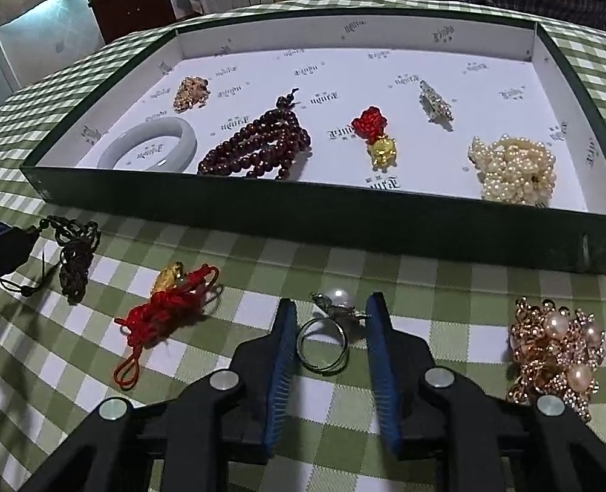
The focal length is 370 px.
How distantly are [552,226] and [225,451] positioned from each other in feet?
0.387

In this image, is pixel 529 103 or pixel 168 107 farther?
pixel 168 107

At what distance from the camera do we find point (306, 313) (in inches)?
5.39

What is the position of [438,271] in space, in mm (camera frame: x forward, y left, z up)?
(137, -52, -10)

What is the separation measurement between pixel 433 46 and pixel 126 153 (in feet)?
0.809

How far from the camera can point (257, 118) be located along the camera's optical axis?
22.3cm

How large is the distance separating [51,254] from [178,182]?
110 millimetres

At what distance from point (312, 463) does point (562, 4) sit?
36.69 inches

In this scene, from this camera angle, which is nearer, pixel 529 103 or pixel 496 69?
pixel 529 103

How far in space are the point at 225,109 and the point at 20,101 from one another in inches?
17.64

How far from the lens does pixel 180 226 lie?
0.177 m

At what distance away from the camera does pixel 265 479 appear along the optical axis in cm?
10.1

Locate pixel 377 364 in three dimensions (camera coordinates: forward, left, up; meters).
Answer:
(0.097, -0.020, -0.033)

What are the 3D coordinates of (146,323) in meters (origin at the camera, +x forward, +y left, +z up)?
(0.135, 0.062, -0.031)

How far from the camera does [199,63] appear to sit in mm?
307

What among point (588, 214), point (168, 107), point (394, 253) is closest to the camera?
point (588, 214)

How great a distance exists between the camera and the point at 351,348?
125 mm

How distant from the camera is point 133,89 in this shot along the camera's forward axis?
0.908 ft

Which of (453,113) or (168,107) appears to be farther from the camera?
(168,107)

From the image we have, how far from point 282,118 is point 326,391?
0.147 meters

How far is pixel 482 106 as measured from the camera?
0.197 m

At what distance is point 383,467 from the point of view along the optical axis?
0.097 meters

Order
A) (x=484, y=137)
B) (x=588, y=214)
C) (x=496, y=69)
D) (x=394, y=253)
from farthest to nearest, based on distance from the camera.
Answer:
(x=496, y=69) → (x=484, y=137) → (x=394, y=253) → (x=588, y=214)
